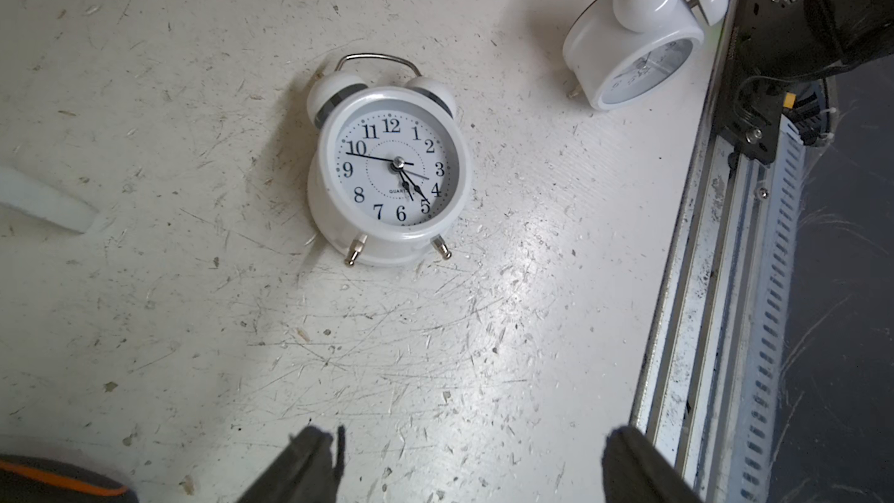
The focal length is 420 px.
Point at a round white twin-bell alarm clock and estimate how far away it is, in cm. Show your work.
Pixel: (393, 171)
Endpoints: (313, 159), (469, 158)
Span in the image = sqrt((469 - 313)^2 + (159 - 158)^2) = 156 px
Physical span: about 8.0 cm
Depth = focal length * physical span / span in the image = 420 * 8.0 / 156 = 21.5 cm
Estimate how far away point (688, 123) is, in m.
0.36
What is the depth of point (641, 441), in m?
0.09
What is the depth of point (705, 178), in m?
0.36
